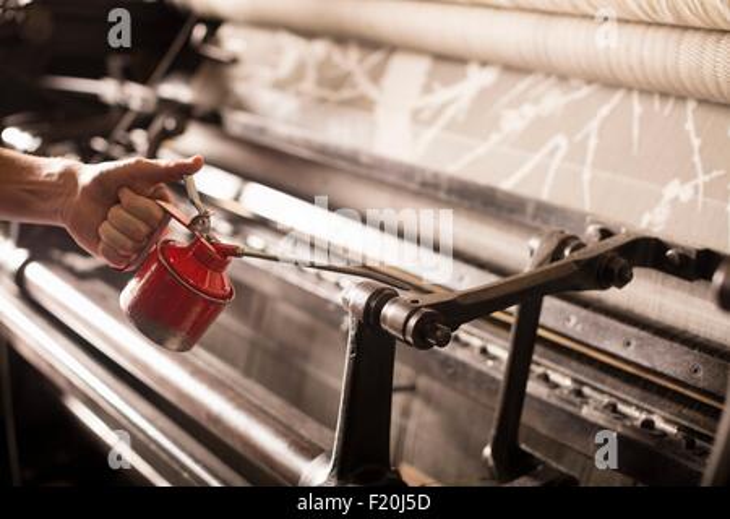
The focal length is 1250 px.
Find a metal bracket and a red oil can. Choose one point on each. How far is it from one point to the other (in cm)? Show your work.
Metal bracket: at (519, 372), depth ≈ 100.8 cm
Red oil can: at (179, 291), depth ≈ 95.3 cm
Offset across the image ≈ 27.5 cm
Depth offset = 100.8 - 95.3 = 5.5 cm
Total distance = sqrt(offset across the image^2 + depth offset^2) = sqrt(27.5^2 + 5.5^2) = 28.0 cm
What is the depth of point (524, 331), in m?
1.004
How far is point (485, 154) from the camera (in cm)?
125.9
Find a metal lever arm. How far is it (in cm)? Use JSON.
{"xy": [542, 283], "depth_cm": 94.1}
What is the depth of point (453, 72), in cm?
131.9
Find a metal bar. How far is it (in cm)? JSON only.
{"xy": [193, 385], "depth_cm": 108.0}
